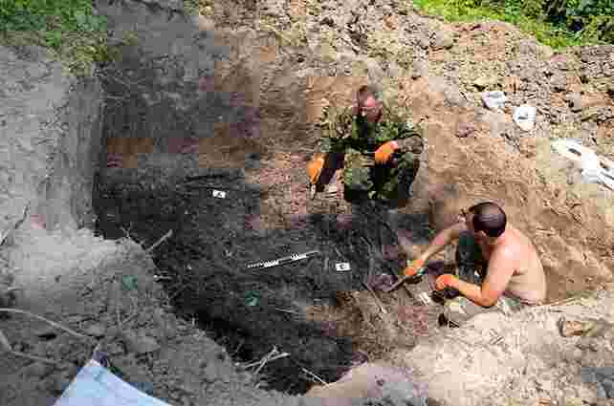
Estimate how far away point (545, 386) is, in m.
2.81
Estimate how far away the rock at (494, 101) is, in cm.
519.1
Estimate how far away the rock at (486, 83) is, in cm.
535.9
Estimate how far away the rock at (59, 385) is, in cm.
226.0
